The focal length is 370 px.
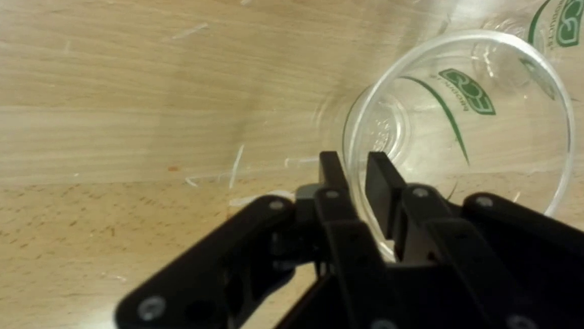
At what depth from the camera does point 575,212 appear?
0.974ft

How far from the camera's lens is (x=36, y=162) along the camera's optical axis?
20.6 centimetres

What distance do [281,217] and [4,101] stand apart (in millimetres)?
178

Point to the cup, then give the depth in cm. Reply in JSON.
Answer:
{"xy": [472, 91], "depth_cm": 25.8}

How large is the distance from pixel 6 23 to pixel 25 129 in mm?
54

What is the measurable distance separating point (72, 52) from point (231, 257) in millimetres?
171

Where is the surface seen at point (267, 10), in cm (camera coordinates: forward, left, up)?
(21.9, 1.4, 9.1)

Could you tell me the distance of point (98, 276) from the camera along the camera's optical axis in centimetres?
22.2

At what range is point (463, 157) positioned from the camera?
0.869 feet

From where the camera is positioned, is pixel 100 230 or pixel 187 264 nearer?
pixel 187 264

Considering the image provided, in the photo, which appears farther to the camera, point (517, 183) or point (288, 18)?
point (517, 183)

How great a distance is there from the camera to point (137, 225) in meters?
0.222

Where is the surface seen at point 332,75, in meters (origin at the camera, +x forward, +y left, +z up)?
(0.234, -0.026, 0.056)

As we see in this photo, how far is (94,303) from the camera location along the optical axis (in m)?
0.224

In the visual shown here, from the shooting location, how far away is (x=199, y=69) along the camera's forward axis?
217 millimetres

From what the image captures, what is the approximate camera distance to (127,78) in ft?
0.686

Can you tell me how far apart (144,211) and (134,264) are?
0.033 metres

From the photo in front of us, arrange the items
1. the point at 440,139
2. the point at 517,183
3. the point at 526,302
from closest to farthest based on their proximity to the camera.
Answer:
the point at 526,302 → the point at 440,139 → the point at 517,183
